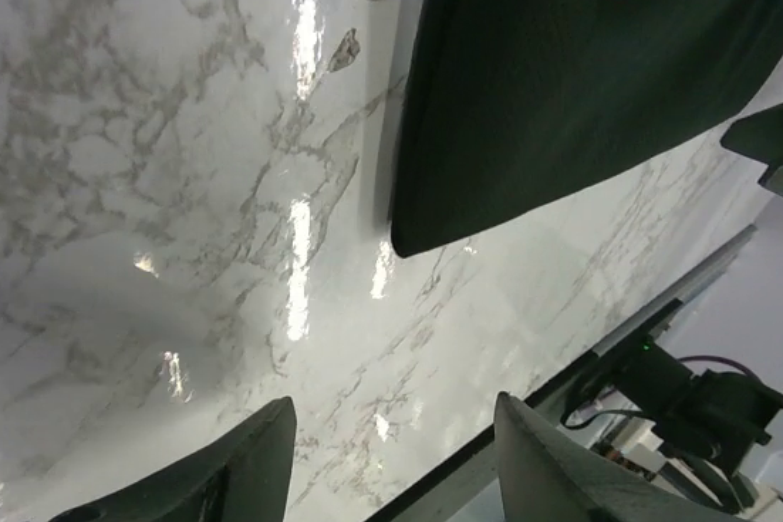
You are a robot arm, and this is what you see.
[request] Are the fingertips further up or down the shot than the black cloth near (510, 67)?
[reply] Down
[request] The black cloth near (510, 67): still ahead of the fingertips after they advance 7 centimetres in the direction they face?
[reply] No
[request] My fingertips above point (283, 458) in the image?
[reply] Yes
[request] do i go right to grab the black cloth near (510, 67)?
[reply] Yes
